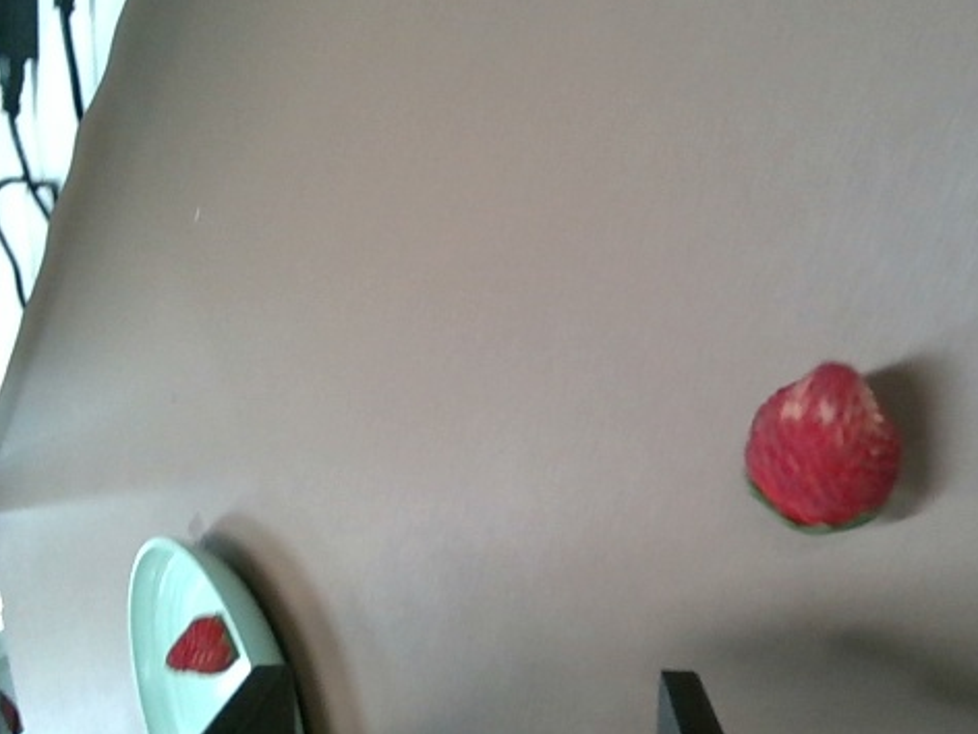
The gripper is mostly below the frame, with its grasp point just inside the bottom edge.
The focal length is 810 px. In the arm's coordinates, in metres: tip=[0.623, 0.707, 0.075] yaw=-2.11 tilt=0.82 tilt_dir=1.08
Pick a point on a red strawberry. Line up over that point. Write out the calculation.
Red strawberry: at (825, 448)
Where the gripper would land: (693, 602)
Offset right in the image ≈ 0.045 m
Offset up in the image ≈ 0.051 m
Image right, in the arm's axes = (cos(yaw), sin(yaw)) = (cos(-2.11), sin(-2.11)) = (-0.513, -0.858)
Image up, in the arm's axes = (-sin(yaw), cos(yaw)) = (0.858, -0.513)
Move = offset right * image right + offset up * image up = 0.045 * (-0.513, -0.858) + 0.051 * (0.858, -0.513) = (0.021, -0.065) m
Goal = tip + move = (0.623, 0.707) + (0.021, -0.065) = (0.644, 0.642) m
Length of the move = sqrt(0.021^2 + (-0.065)^2) = 0.068 m
Lined up before the move (within 0.02 m)? 0.068 >= 0.02, so no
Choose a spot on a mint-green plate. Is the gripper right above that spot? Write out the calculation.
Mint-green plate: at (181, 583)
Where the gripper would land: (693, 602)
Offset right in the image ≈ -0.341 m
Offset up in the image ≈ -0.082 m (as if seen from straight overhead; perspective puts the point's pixel above the landing spot)
Image right, in the arm's axes = (cos(yaw), sin(yaw)) = (cos(-2.11), sin(-2.11)) = (-0.513, -0.858)
Image up, in the arm's axes = (-sin(yaw), cos(yaw)) = (0.858, -0.513)
Move = offset right * image right + offset up * image up = -0.341 * (-0.513, -0.858) + (-0.082) * (0.858, -0.513) = (0.105, 0.335) m
Goal = tip + move = (0.623, 0.707) + (0.105, 0.335) = (0.728, 1.042) m
Length of the move = sqrt(0.105^2 + 0.335^2) = 0.351 m
Lined up (within 0.02 m)? 0.351 >= 0.02, so no
